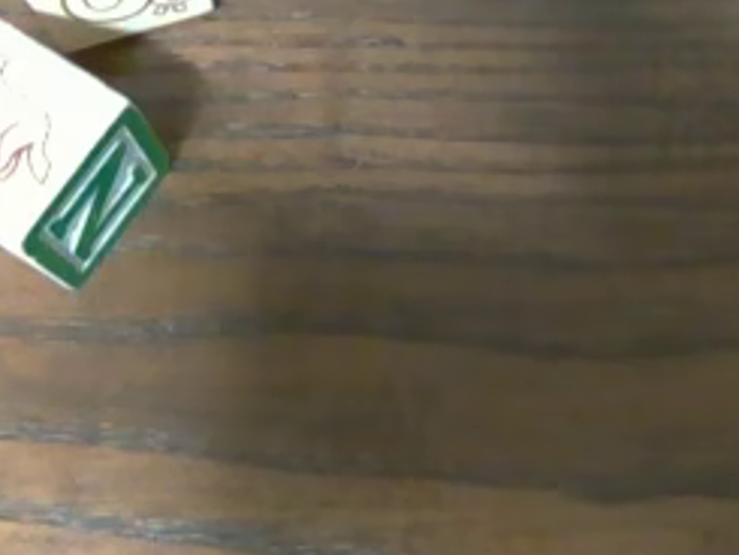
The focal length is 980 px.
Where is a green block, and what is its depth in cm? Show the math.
Pixel: (104, 197)
Endpoints: (48, 269), (153, 133)
Span in the image = sqrt((153 - 48)^2 + (269 - 133)^2) = 172 px
True span ≈ 2.9 cm
Depth = focal length * true span / span in the image = 980 * 2.9 / 172 = 16.5 cm
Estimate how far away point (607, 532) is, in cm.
17.5
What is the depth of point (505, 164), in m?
0.19
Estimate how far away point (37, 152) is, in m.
0.15
